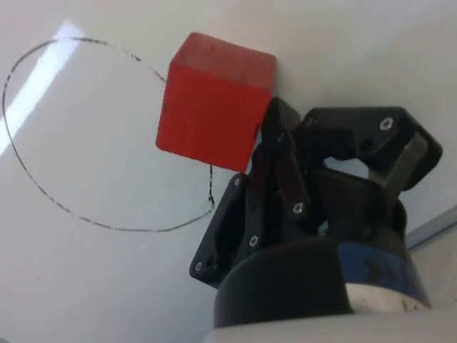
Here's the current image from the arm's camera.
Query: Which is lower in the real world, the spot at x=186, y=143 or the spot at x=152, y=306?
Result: spot at x=152, y=306
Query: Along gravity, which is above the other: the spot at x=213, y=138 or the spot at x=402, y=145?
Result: spot at x=402, y=145
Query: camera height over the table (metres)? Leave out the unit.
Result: 0.24
